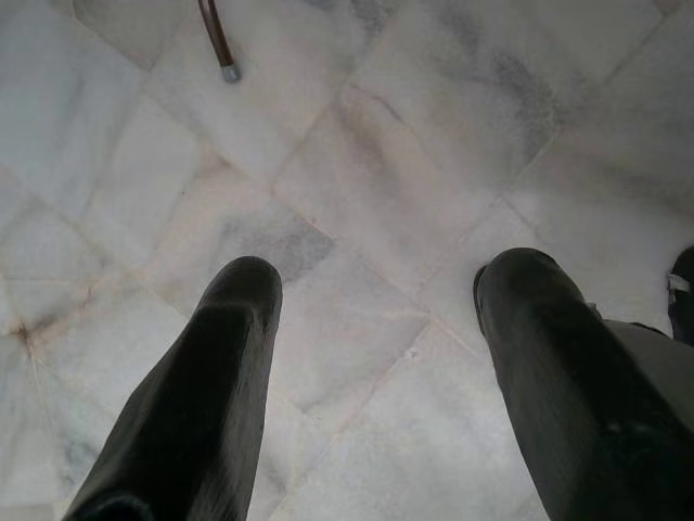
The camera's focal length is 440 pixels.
larger camera distance the spot at (x=132, y=142) or the spot at (x=570, y=339): The spot at (x=132, y=142).
the spot at (x=570, y=339) to the spot at (x=352, y=87) dist: 59.6 centimeters.
camera range to the spot at (x=326, y=178): 61.7 centimeters.
the spot at (x=200, y=303) z distance from camera: 8.3 centimeters.
distance camera to the spot at (x=36, y=280): 71.4 centimeters.
the spot at (x=352, y=87) camera depth: 60.9 centimeters.
3D dist the spot at (x=132, y=142) to the spot at (x=326, y=178): 30.9 centimeters.
